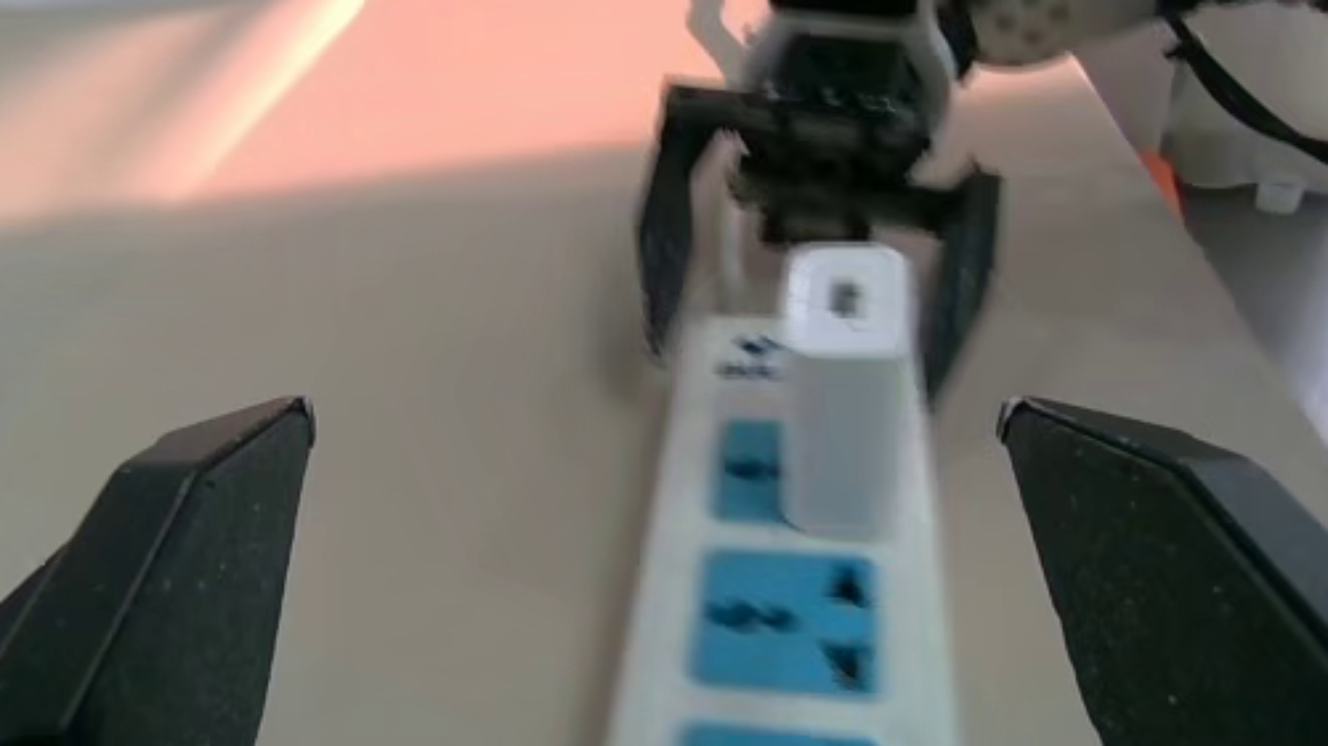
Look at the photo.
What's the minimum gripper opening that fits around the white charger in mm? Answer in a sentence.

From the image, the width of the white charger is estimated at 23 mm.

Range to the white charger in mm? Answer in a sentence.

The z-distance from the camera to the white charger is 221 mm.

What's the overall length of the white charger in mm? Answer in a sentence.

The longest measurement of the white charger is around 65 mm.

